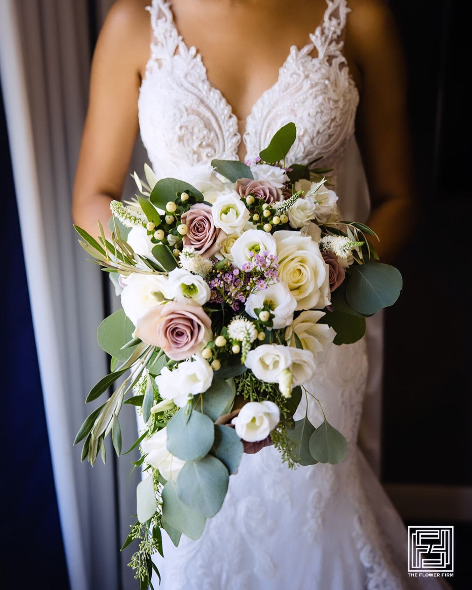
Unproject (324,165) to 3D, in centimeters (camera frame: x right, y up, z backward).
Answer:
(24, 35, -133)

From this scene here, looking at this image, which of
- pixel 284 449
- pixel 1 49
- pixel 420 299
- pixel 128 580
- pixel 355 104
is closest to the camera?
pixel 284 449

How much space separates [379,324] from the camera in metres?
1.69

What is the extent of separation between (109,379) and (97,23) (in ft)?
3.88

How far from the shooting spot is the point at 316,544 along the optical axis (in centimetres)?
120

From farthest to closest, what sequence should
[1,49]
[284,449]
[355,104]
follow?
[355,104] → [1,49] → [284,449]

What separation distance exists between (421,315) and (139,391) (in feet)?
5.69

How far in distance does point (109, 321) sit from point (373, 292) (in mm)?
460

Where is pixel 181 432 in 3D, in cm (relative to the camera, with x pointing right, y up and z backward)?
(-8, -19, -70)

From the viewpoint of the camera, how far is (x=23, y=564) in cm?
127

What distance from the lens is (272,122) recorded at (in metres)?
1.24

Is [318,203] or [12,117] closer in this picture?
[318,203]

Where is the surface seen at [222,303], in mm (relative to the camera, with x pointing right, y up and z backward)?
(-22, -13, -770)

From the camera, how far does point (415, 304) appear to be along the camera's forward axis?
226 cm

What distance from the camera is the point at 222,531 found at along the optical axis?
117cm

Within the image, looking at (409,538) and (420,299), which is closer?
(409,538)

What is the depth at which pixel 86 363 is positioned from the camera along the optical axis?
1506 millimetres

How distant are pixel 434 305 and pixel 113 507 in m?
1.58

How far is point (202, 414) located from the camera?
70cm

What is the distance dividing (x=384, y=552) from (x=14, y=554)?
3.06 feet

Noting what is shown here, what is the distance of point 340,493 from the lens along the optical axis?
4.18 ft

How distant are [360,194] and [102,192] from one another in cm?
83

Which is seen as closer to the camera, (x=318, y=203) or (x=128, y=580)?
(x=318, y=203)
